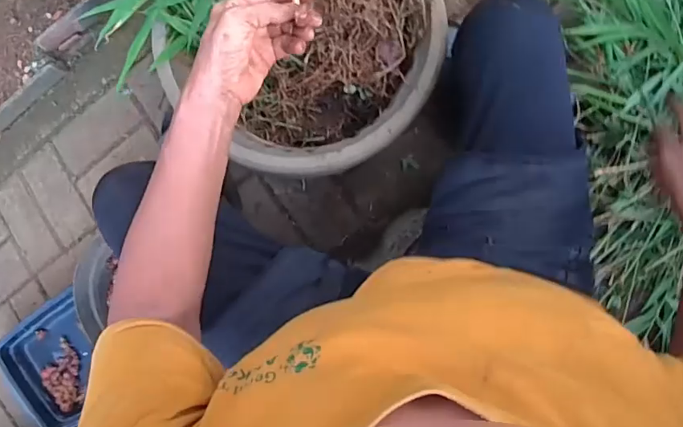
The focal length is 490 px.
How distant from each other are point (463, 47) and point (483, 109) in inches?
3.44

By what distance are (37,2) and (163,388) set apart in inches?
36.96

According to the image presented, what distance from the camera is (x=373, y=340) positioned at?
28.1 cm

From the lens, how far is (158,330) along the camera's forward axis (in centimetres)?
35.2

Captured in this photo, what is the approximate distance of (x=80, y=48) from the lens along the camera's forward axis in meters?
0.887

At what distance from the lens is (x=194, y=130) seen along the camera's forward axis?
392 mm

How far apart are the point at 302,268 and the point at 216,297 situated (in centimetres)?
9.5

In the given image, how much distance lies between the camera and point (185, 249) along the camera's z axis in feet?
1.301

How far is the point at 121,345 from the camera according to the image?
0.336m

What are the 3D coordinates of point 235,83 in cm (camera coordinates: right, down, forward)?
(-8.8, -10.8, 39.6)

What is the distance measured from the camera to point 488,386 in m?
0.237

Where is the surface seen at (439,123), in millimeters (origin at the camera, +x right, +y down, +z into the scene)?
(187, -164, 907)

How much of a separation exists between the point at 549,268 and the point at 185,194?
1.173ft

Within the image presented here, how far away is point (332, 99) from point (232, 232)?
31.9 centimetres

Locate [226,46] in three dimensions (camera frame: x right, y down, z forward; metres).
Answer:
(-0.093, -0.135, 0.377)

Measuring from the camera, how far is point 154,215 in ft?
1.272

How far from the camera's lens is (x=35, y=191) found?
0.919 meters

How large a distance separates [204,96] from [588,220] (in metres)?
0.418
